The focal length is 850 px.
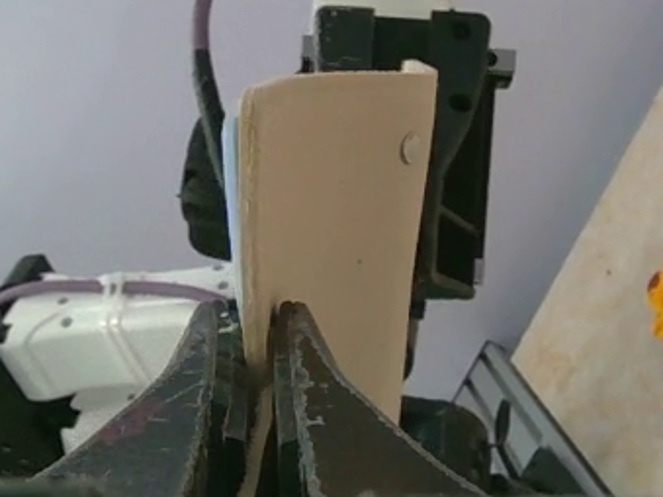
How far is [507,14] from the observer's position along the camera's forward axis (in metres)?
0.775

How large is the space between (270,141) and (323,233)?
0.024 meters

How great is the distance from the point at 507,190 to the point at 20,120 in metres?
0.463

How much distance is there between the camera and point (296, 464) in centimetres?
8.4

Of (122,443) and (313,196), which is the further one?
(313,196)

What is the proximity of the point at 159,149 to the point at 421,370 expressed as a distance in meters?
0.338

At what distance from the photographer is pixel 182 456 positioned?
3.18 inches

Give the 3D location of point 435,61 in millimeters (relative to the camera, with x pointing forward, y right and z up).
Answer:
(290, 35, 64)

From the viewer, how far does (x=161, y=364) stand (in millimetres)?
468

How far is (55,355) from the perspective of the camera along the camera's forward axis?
478mm

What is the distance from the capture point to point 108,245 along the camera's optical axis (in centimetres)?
79.8

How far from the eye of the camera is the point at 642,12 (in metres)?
0.781

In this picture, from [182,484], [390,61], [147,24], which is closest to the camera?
[182,484]

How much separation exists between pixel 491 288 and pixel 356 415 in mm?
762

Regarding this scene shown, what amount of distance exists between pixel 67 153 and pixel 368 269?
0.660 meters

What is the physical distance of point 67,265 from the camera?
2.624 feet

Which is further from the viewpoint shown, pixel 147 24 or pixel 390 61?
pixel 147 24

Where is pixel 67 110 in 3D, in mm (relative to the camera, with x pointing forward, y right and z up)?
(765, -245, 128)

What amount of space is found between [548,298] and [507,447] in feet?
0.471

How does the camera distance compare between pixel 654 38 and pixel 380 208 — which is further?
pixel 654 38

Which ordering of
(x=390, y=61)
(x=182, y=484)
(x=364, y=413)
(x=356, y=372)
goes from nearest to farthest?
(x=182, y=484) → (x=364, y=413) → (x=356, y=372) → (x=390, y=61)

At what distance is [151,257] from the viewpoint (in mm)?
803

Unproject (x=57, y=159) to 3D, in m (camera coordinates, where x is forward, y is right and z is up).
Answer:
(0.775, -0.257, 0.083)
